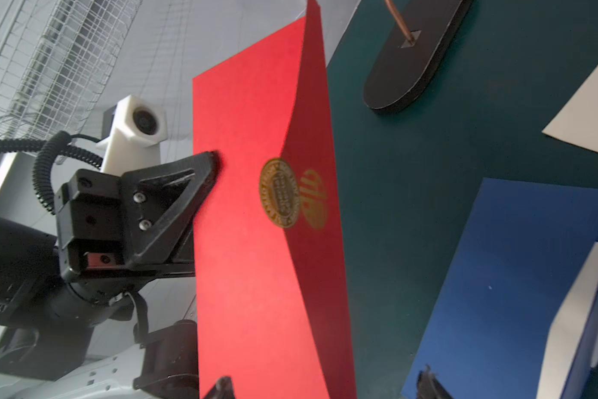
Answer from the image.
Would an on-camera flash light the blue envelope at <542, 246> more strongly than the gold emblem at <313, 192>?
no
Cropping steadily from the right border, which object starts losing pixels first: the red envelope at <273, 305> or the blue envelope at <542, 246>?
the blue envelope
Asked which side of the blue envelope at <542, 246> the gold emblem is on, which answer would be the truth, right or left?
left
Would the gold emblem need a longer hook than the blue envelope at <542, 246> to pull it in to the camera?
no
